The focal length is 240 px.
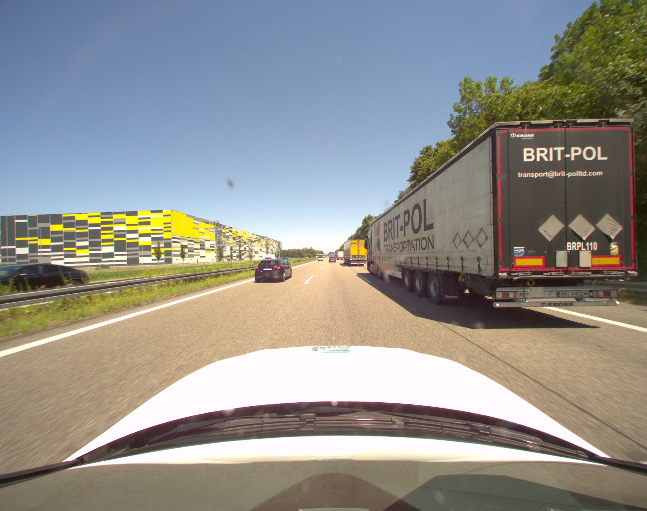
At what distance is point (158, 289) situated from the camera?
37.7ft

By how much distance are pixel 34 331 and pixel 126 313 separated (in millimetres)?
1642

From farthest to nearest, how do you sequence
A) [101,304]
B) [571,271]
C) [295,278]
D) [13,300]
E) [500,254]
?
[295,278] → [101,304] → [13,300] → [500,254] → [571,271]

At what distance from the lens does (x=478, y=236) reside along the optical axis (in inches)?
202

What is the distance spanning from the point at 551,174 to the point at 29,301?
1171cm

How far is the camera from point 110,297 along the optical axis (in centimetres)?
916

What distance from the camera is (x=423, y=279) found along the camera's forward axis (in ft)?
28.7

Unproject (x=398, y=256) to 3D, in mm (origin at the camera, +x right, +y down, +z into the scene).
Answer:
(3252, 96, 11141)

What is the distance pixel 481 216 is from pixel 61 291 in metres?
11.4

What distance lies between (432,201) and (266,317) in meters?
5.82

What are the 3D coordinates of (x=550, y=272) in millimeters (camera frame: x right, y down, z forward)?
(3221, 268, 3501)

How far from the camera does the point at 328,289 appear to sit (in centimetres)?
1127

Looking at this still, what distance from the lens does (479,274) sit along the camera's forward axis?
5.15 metres

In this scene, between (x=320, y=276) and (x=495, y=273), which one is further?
(x=320, y=276)

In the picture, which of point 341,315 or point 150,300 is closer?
point 341,315

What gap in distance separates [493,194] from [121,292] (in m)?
12.6

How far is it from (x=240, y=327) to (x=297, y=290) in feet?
19.0

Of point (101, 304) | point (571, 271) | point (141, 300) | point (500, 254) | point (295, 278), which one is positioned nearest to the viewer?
point (571, 271)

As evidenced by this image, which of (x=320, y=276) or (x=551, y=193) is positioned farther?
(x=320, y=276)

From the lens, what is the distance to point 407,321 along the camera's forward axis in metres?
5.61

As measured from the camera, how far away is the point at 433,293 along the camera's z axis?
7.74 m

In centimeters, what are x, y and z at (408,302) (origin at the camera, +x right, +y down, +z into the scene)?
(260, 154, 783)

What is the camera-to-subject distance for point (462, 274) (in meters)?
5.87
